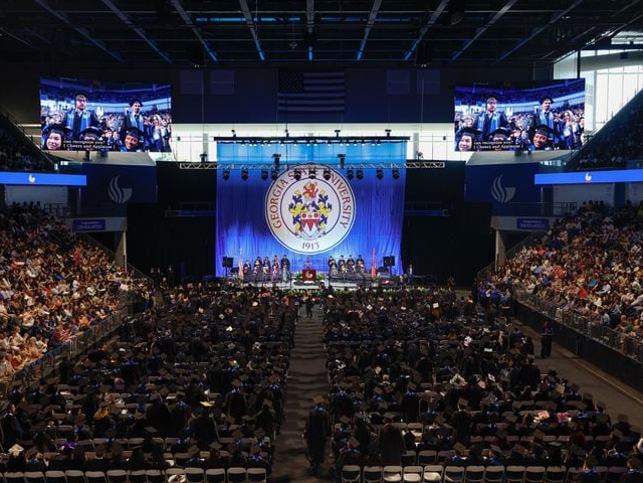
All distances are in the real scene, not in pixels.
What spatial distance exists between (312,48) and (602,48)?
15.8 meters

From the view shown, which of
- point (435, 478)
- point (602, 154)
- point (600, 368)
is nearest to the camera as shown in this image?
point (435, 478)

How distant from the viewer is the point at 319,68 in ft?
138

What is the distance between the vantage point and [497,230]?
39746 mm

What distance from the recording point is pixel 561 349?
2504cm

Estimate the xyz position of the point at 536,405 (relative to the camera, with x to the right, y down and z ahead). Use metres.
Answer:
(4.33, 3.30, 14.65)

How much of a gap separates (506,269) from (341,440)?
2395 cm

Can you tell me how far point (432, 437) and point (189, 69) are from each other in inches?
1300

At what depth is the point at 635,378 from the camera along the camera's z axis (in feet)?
64.1

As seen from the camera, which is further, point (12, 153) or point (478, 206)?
point (478, 206)

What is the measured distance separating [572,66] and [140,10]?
24.5 m

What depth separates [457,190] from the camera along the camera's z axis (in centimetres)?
4140

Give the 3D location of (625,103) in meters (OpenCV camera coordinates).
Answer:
(17.13, -7.79, 40.92)

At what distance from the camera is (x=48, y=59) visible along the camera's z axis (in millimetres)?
40957

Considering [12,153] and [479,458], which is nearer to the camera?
[479,458]

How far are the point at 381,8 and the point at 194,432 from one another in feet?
76.8

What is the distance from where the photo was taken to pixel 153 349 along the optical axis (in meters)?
19.8

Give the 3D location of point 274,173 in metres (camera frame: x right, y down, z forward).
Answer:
(-2.53, -3.68, 39.34)

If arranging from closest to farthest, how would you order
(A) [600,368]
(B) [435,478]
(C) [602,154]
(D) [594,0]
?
(B) [435,478], (A) [600,368], (D) [594,0], (C) [602,154]

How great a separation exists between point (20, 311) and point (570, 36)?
95.5 ft

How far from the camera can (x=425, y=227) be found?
42.0 metres

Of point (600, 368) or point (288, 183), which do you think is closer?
point (600, 368)

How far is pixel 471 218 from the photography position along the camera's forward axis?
138 ft
